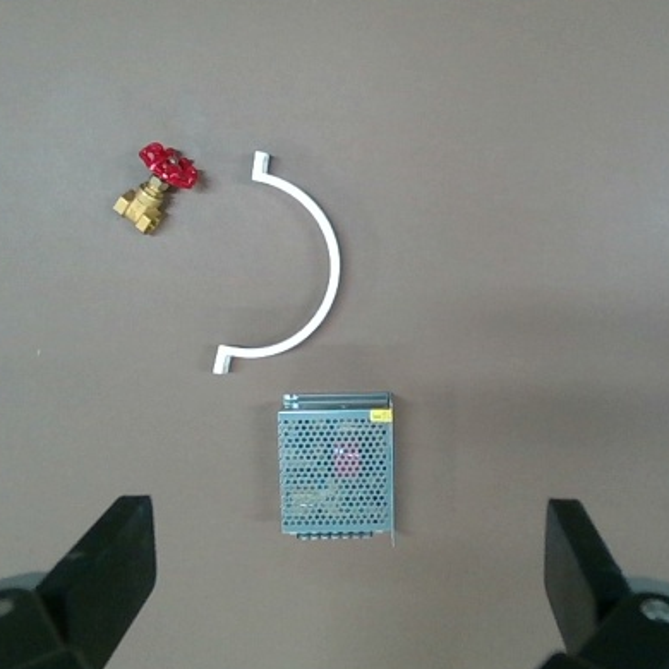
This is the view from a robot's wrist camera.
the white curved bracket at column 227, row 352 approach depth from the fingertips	413mm
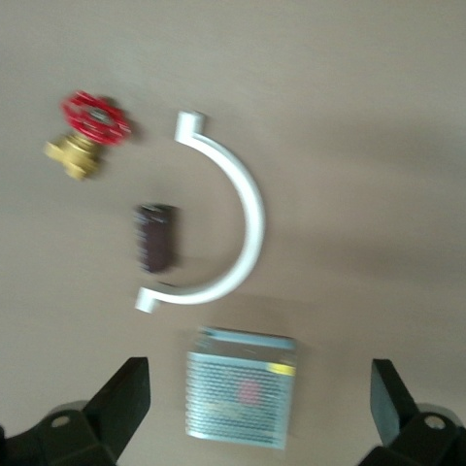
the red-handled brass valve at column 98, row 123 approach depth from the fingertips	150mm
